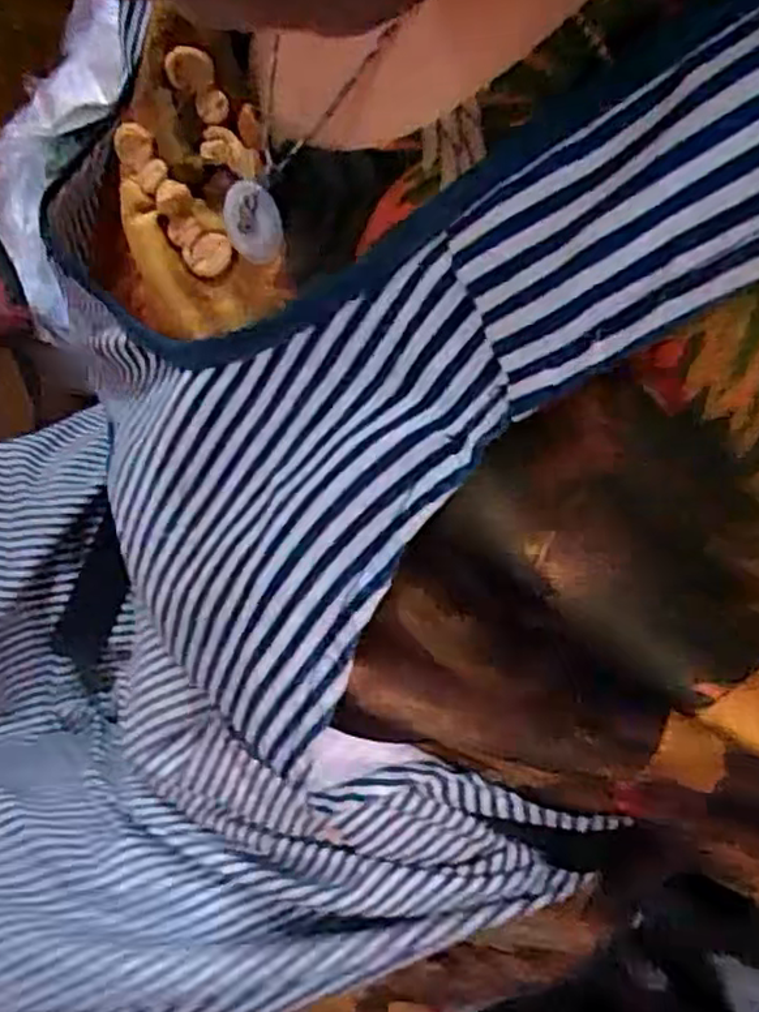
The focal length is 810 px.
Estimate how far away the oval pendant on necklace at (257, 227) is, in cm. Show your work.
Opposite edges: (242, 179), (265, 264)
Real size ≈ 2.3 cm
Apparent size = √((265 − 242)² + (264 − 179)²) = 88 px
Depth = focal length × real size / apparent size = 810 × 2.3 / 88 = 21.2 cm
